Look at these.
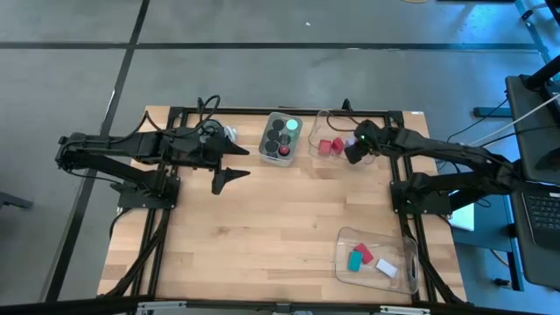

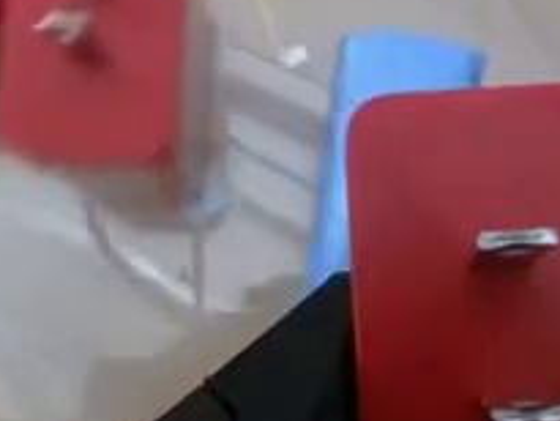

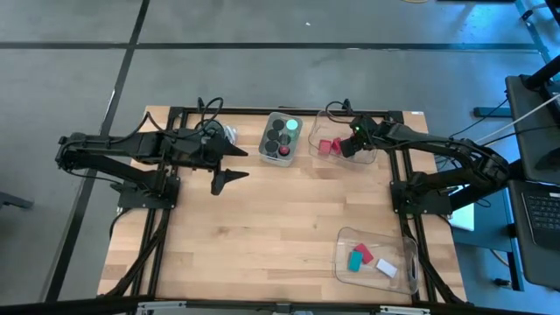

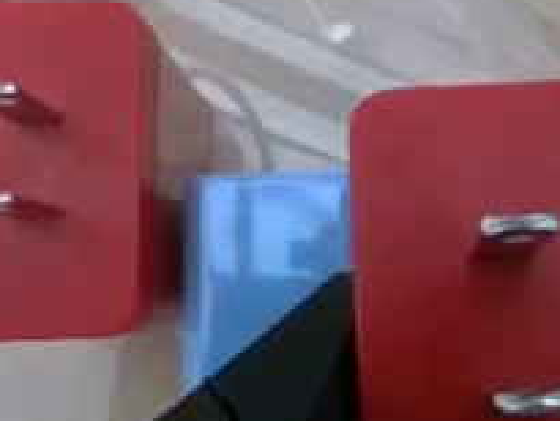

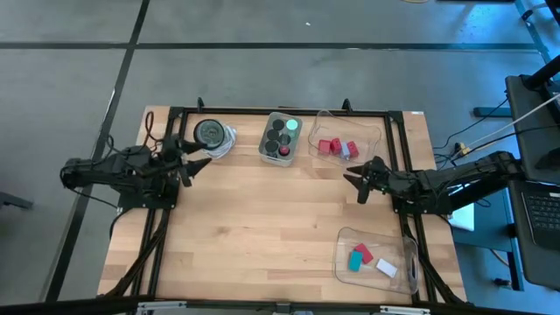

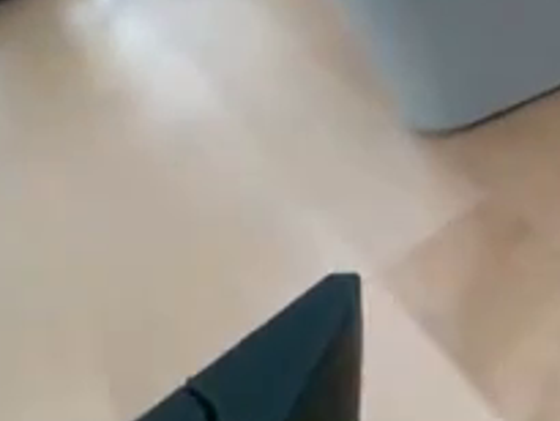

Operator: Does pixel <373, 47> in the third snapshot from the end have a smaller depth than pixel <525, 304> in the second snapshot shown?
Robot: no
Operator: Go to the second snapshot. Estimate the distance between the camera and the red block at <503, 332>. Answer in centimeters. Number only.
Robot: 8.1
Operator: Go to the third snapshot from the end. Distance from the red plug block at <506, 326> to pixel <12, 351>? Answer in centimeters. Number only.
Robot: 12.3
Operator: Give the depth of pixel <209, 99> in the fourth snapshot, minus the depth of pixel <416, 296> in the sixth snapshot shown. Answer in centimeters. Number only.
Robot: -9.6
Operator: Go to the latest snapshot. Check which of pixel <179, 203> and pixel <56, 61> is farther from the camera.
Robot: pixel <56, 61>
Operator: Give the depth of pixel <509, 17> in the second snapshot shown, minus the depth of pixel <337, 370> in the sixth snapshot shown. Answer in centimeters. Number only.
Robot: 12.2
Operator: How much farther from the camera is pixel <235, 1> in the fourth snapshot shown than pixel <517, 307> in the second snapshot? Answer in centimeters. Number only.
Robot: 10.3
